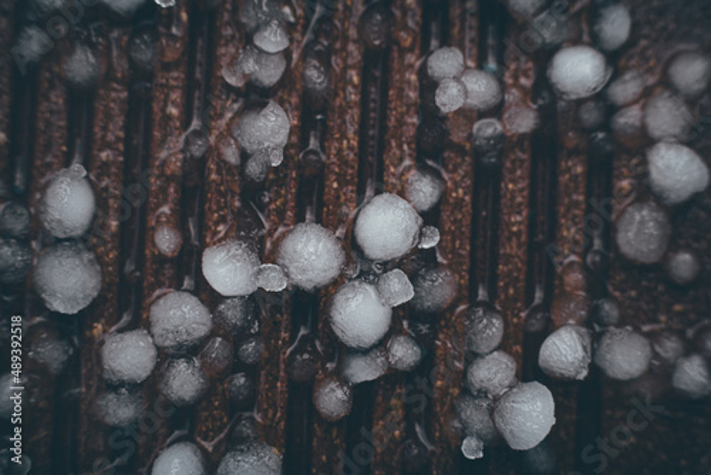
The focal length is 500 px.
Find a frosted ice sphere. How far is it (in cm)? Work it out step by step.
Pixel: (67, 278)
Edge pixels: (63, 242), (70, 313)
Apparent size = √((70 - 63)² + (313 - 242)²) = 71 px
Real size ≈ 1.0 cm
Distance from the camera = focal length × real size / apparent size = 500 × 1.0 / 71 = 7.0 cm
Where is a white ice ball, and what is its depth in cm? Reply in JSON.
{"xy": [359, 315], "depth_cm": 7.0}
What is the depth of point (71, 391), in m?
0.074
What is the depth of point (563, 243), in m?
0.077
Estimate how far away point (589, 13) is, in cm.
7.6
